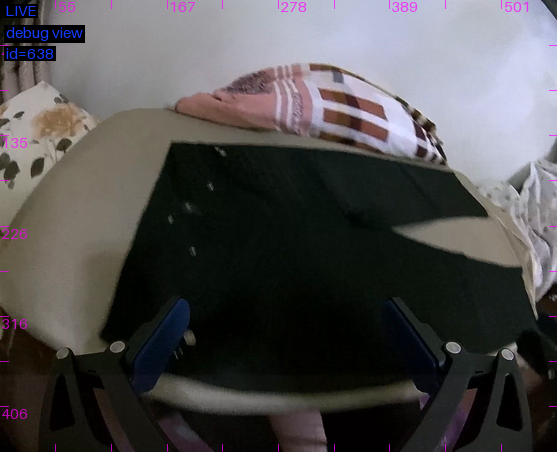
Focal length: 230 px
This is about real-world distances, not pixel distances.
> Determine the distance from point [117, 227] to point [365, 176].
about 44.5 cm
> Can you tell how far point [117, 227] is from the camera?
about 27.6 cm
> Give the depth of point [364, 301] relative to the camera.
about 25.3 cm
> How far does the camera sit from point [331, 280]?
about 26.1 cm
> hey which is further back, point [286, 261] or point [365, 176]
point [365, 176]
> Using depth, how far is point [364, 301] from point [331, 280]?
about 4.9 cm
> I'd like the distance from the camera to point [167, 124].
about 48.5 cm
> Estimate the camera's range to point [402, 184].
about 44.0 cm
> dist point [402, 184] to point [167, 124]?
about 57.3 cm
